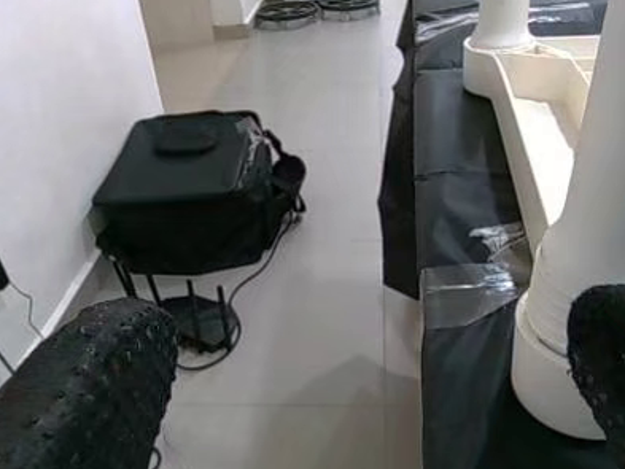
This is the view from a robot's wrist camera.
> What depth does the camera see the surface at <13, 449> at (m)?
That's 0.063 m.
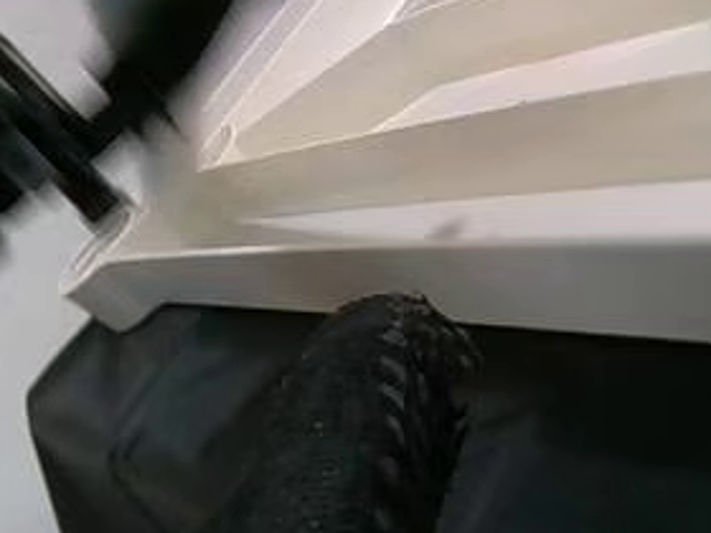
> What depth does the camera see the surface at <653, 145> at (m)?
That's 0.209 m.
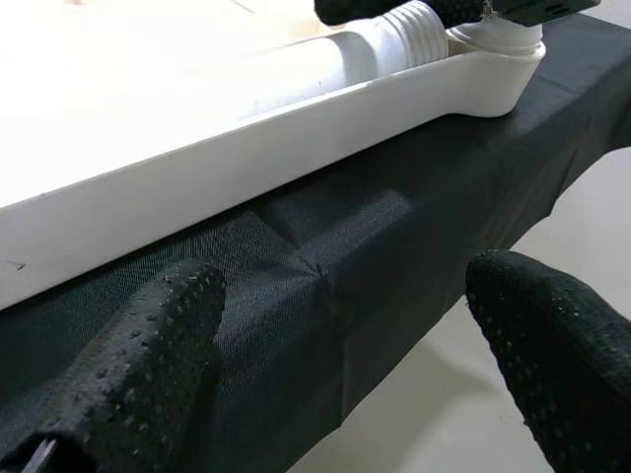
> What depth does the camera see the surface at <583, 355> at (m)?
That's 0.064 m.
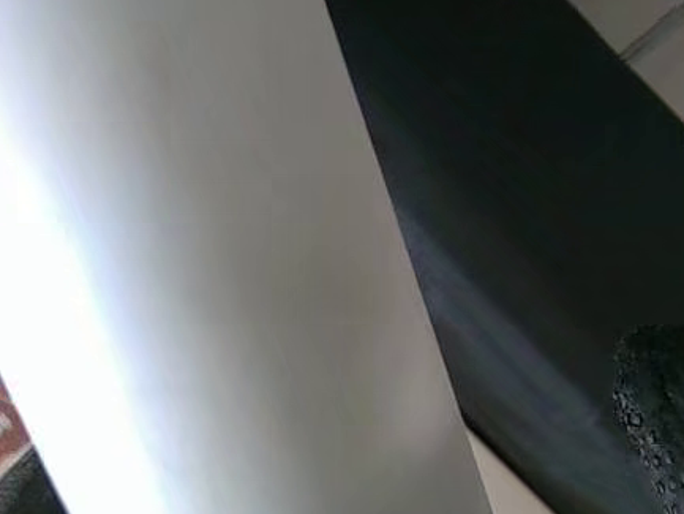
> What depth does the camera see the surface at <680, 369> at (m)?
That's 0.078 m.
